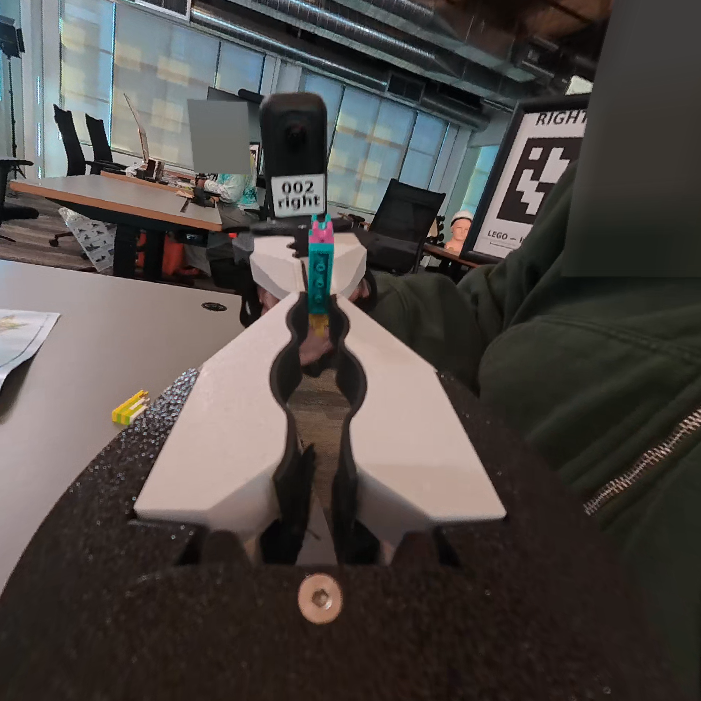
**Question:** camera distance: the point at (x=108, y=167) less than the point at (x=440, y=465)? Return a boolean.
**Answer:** false

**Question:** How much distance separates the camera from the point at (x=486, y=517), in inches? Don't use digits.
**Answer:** three inches

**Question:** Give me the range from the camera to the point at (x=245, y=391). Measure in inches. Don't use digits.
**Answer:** three inches

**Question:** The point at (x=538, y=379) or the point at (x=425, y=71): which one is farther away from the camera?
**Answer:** the point at (x=425, y=71)

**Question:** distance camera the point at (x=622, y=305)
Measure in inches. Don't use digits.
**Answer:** ten inches

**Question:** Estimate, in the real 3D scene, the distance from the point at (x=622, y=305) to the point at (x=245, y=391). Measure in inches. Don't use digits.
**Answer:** ten inches

